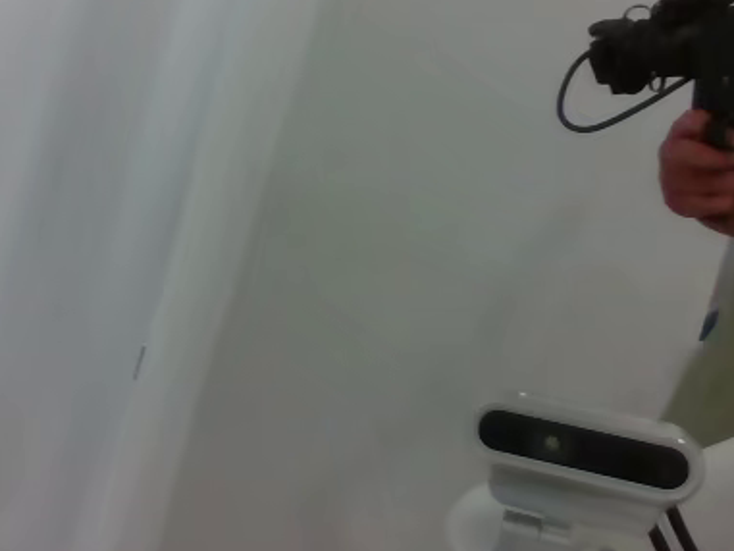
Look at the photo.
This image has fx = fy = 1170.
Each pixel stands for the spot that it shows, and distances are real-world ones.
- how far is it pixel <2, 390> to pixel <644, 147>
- 1.05 meters
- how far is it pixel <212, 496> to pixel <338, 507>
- 0.18 meters
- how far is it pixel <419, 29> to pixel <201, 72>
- 0.54 meters
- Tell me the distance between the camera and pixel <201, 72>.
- 1.26 meters
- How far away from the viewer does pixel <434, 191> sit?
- 1.70 meters
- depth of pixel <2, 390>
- 0.99 meters
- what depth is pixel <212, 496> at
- 1.63 meters
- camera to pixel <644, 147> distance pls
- 1.71 meters
